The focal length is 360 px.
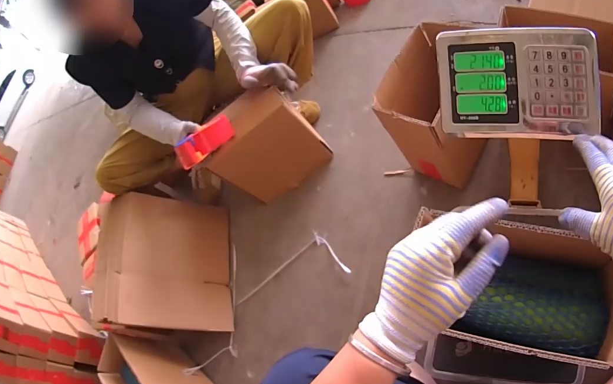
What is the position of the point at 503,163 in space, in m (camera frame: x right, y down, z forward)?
(0.432, -0.065, 0.709)

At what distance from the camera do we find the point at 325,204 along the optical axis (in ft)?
2.989

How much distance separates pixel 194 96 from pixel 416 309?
89.8cm

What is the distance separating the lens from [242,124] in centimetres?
81.5

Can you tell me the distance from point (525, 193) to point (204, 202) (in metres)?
0.907

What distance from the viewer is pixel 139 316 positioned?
79.4cm

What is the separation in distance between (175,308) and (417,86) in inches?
30.70

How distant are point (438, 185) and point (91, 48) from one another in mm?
920

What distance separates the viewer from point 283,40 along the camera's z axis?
2.787ft

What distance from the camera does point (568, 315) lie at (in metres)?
0.337

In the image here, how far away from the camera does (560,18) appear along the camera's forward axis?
504mm

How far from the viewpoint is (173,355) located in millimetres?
891

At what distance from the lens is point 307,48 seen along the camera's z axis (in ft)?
2.936

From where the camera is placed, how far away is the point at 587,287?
389 mm

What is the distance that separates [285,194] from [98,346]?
38.08 inches

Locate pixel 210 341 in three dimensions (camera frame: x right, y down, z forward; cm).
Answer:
(-27.4, 40.3, 91.2)

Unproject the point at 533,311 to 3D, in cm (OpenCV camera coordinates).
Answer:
(27.6, 15.0, 36.4)
